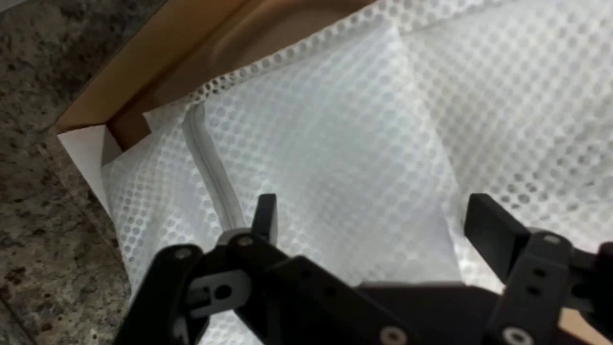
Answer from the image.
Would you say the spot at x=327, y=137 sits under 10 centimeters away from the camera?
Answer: no
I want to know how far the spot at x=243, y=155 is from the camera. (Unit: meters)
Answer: roughly 0.195 meters
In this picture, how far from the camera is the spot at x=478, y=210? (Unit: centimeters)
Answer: roughly 15.1 centimeters
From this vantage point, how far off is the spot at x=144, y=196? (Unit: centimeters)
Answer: roughly 21.2 centimeters
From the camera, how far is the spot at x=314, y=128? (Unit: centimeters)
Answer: roughly 18.1 centimeters
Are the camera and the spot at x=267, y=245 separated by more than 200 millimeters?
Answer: no
